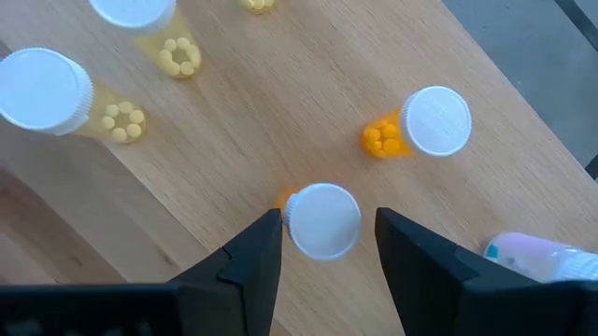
Would nudging the white cap at pixel (x=47, y=87) a little to the right in the camera's view make the gap between the white cap at pixel (x=47, y=87) and the gripper smaller or larger?
[a] smaller
[b] larger
Answer: [a] smaller
Suppose the image is cut in two down the middle and only the right piece is saved. Is the white-capped yellow bottle at pixel (x=150, y=19) in the saved piece?
[a] yes
[b] no
Answer: [b] no
With 12 o'clock as straight ahead, which is closer to the direction of the white-capped yellow bottle at pixel (x=150, y=19) for a viewer at the camera looking where it looks: 3 o'clock or 9 o'clock?
[a] 9 o'clock
[b] 3 o'clock
Answer: [a] 9 o'clock
Suppose the planner flips the frame vertically. Which side, right or left, holds the white cap at pixel (x=47, y=87)?
[a] left
[b] right
Answer: [a] left
